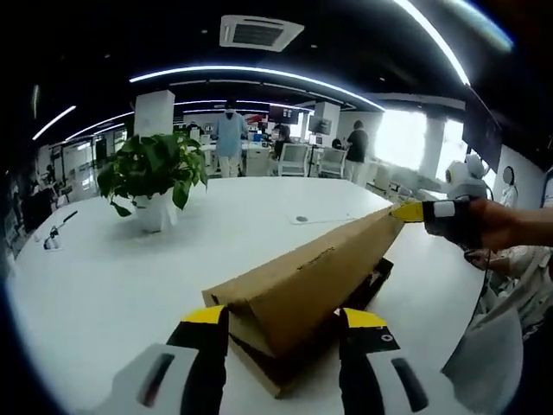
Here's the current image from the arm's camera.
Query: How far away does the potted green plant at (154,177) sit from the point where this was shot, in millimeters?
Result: 352 mm
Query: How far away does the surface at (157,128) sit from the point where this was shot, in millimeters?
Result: 3592 mm
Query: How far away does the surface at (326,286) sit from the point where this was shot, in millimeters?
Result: 118 mm
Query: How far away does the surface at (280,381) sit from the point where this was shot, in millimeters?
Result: 183 mm
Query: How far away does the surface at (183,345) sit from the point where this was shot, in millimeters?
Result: 60 mm
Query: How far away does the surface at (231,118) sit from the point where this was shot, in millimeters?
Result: 2239 mm
